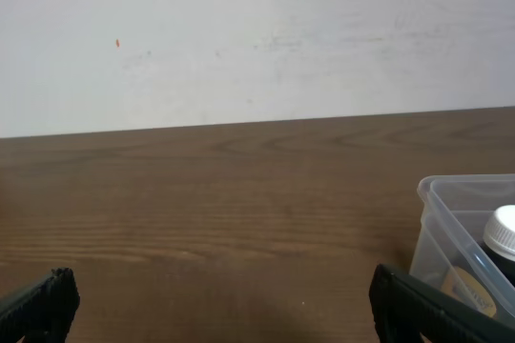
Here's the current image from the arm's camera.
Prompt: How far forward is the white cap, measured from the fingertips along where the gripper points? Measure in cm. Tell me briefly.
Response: 7.3 cm from the fingertips.

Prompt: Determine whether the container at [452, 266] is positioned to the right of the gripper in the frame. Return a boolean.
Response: True

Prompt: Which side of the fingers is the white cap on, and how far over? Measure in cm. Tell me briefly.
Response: 16.6 cm to the right, more or less.

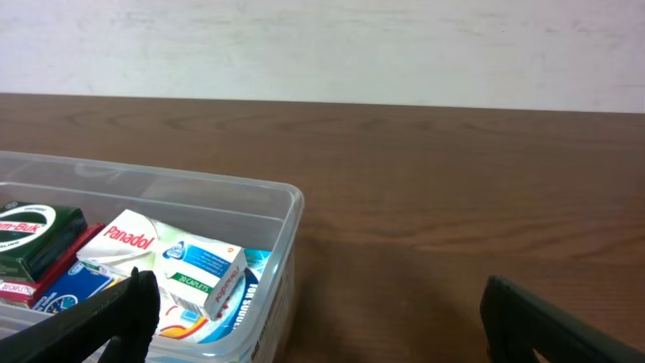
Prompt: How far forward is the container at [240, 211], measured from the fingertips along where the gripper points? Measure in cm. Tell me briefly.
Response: 16.7 cm from the fingertips.

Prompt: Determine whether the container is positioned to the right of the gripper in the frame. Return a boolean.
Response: False

